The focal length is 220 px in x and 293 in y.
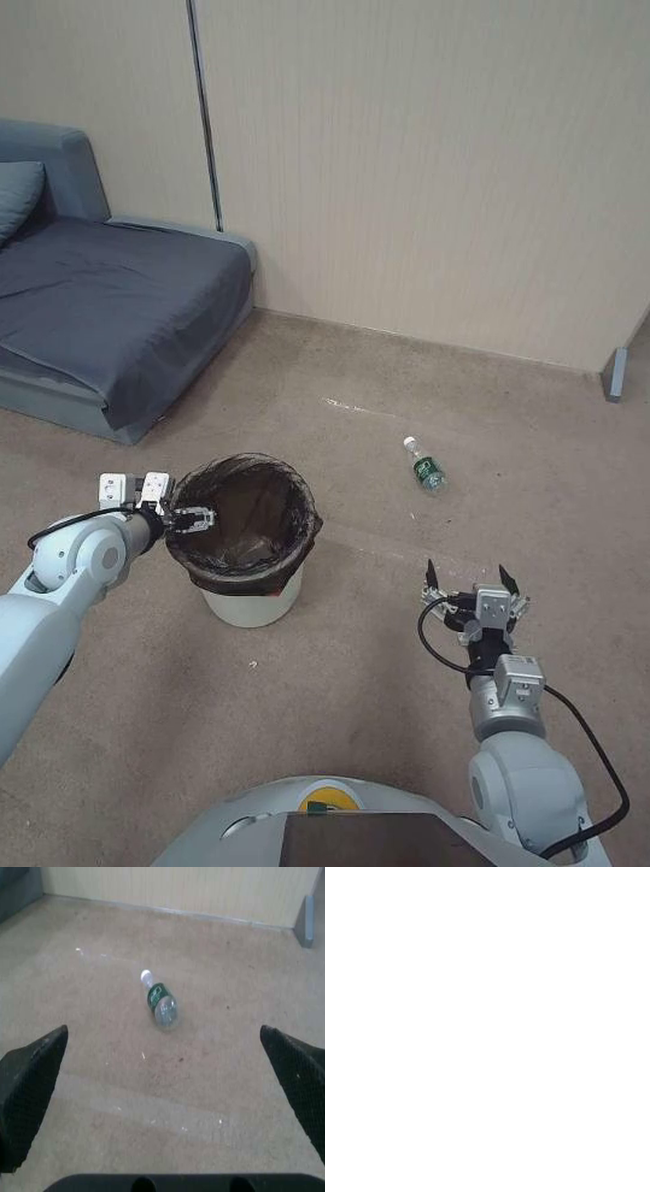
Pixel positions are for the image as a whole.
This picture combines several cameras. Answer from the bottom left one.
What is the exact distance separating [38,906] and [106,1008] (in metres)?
0.743

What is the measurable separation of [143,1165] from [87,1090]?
154mm

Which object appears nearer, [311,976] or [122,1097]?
[122,1097]

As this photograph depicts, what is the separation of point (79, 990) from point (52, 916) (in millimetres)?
519

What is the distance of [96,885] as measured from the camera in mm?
1091

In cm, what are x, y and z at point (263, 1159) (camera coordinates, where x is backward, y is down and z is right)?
(-36.0, 15.6, 16.0)

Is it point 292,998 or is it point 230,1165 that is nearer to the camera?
point 230,1165

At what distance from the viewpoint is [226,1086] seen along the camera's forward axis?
0.446 meters

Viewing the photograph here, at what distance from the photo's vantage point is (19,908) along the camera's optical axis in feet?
3.207

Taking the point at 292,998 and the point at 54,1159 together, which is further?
the point at 292,998

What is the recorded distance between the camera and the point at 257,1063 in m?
0.493

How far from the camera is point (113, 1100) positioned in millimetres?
403

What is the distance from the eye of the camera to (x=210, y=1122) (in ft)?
1.290

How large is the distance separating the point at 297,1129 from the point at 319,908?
125.9 centimetres

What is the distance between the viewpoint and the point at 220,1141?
1.222ft

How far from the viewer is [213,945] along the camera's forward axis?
2.872 ft

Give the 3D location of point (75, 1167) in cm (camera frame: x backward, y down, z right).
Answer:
(-32.3, 15.8, -13.2)

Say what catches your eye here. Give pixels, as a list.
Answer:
- clear plastic bottle [159, 1004]
